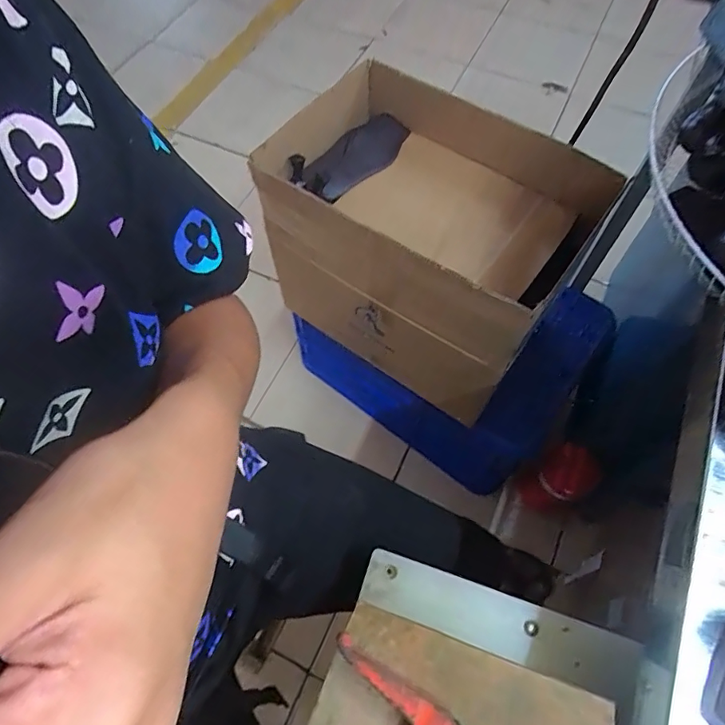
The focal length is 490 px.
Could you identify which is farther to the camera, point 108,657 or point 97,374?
point 97,374

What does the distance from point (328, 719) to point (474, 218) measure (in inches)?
31.40

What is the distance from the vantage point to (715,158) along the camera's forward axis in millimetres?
459

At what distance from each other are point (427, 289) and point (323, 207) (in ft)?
0.571

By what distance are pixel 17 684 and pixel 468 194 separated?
2.837 ft

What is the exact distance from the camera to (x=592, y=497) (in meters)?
0.982

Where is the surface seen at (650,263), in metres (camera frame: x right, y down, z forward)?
(0.690, -0.236, 1.170)

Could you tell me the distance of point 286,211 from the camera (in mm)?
710

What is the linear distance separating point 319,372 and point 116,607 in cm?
109.2

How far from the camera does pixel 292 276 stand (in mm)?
863

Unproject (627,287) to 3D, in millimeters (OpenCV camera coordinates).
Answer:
(703, -200, 1292)

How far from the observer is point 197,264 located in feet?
0.977

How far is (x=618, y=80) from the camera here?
55.15 inches

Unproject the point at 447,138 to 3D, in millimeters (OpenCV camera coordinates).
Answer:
(137, -361, 787)

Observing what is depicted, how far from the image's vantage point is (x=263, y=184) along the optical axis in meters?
0.699

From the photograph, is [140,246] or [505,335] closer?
[140,246]

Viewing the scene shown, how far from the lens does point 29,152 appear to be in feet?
0.652

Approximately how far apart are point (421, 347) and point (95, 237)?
1.861 ft

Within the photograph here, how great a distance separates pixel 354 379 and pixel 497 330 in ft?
1.781

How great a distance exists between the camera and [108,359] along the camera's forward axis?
24.8 centimetres

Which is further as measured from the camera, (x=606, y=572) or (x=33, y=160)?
(x=606, y=572)

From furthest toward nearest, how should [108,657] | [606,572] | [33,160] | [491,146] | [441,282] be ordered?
[606,572] → [491,146] → [441,282] → [33,160] → [108,657]

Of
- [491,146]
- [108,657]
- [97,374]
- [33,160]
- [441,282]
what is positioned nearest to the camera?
[108,657]
